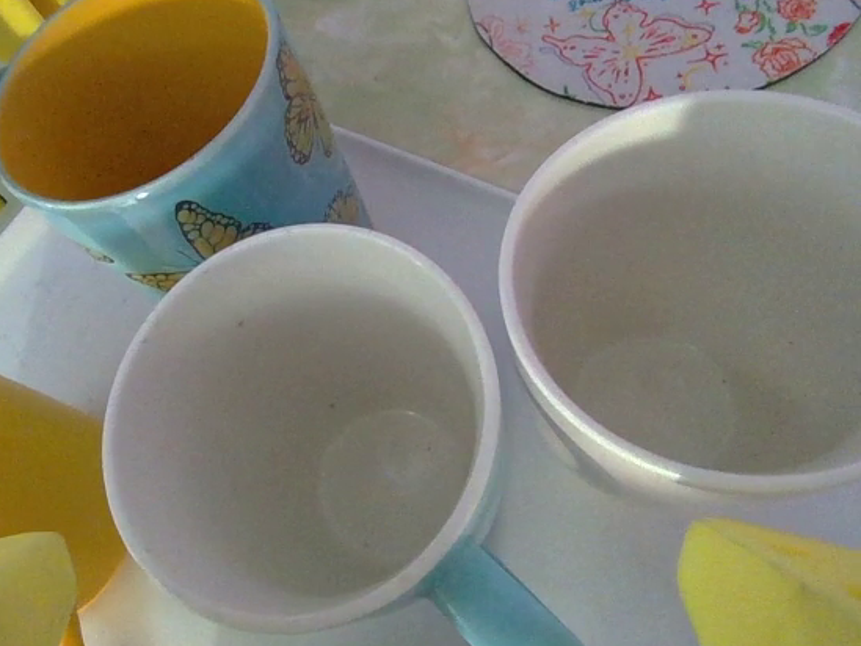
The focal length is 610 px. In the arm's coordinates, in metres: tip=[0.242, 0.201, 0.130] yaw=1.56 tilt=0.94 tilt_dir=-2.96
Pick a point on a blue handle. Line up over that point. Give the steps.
Blue handle: at (519, 616)
Going straight down, the gripper lands at: (393, 562)
Error right in the image ≈ 0.019 m
Error up in the image ≈ -0.009 m
Image right, in the arm's axes = (cos(yaw), sin(yaw)) = (cos(1.56), sin(1.56)) = (0.011, 1.000)
Image up, in the arm's axes = (-sin(yaw), cos(yaw)) = (-1.000, 0.011)
Move = error right × image right + error up × image up = 0.019 × (0.011, 1.000) + (-0.009) × (-1.000, 0.011) = (0.009, 0.019) m
Target = tip + move = (0.242, 0.201) + (0.009, 0.019) = (0.251, 0.220) m
Length of the move = √(0.009² + 0.019²) = 0.021 m
Lined up before moving (within 0.02 m)? 0.021 ≥ 0.02, so no
